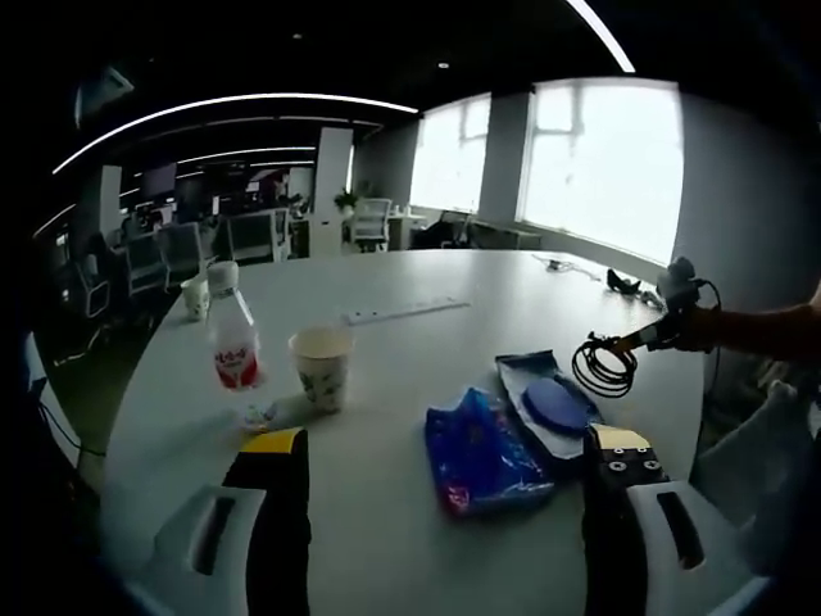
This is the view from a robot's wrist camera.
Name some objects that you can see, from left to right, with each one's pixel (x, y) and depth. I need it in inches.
1. clear plastic bottle: [234, 336]; 7.4 in
2. office chair: [250, 235]; 66.9 in
3. paper cup: [321, 354]; 11.6 in
4. green potted plant: [345, 200]; 127.5 in
5. office chair: [368, 226]; 123.3 in
6. white power strip: [436, 304]; 24.3 in
7. office chair: [457, 222]; 112.2 in
8. blue plastic package: [479, 463]; 8.8 in
9. blue round lid: [547, 401]; 12.4 in

